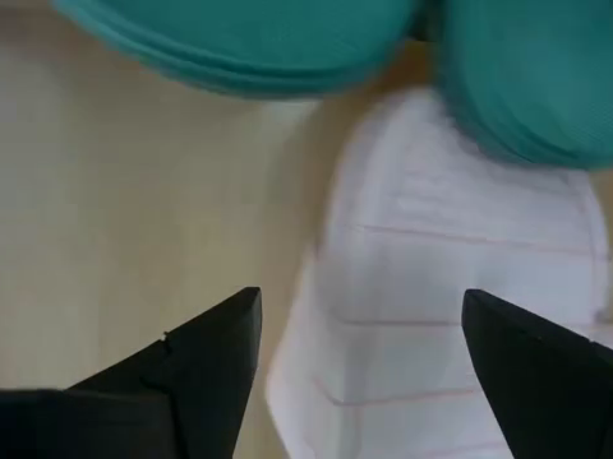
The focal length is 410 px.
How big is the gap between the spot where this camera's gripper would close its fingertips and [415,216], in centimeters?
4.1

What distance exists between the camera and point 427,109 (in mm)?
130

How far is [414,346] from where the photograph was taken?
0.15 metres

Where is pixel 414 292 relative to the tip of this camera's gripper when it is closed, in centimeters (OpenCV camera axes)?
(2.2, 0.2, 3.2)

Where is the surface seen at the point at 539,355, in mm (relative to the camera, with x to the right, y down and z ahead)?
(42, 23, 72)

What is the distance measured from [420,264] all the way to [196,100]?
109 mm

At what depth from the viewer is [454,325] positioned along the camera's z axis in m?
0.15

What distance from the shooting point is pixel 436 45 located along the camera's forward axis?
0.12 m

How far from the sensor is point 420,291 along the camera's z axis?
141mm

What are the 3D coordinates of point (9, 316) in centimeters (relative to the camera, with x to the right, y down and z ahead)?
(-12.2, 3.6, 17.4)

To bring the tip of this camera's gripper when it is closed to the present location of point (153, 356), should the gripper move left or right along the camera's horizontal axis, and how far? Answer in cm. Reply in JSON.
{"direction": "left", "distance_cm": 4.1}

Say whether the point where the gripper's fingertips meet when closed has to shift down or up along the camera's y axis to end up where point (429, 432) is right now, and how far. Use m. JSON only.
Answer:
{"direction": "down", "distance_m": 0.060}

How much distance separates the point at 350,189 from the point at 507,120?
0.167ft

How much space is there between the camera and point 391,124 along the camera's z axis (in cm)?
12.9

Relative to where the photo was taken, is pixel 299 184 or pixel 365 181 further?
pixel 299 184

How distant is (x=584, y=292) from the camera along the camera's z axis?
16.0 cm

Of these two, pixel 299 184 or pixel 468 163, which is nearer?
pixel 468 163

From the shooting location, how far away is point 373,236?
13.2 centimetres

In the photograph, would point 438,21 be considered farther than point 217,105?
No

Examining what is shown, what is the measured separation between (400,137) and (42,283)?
154 millimetres

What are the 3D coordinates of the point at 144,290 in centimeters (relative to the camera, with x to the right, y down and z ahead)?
(-7.0, 2.6, 18.3)

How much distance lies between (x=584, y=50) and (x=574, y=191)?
63 millimetres

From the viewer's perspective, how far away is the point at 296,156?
7.18 inches

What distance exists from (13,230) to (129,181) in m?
0.05

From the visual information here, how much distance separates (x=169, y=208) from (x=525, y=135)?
0.448 ft
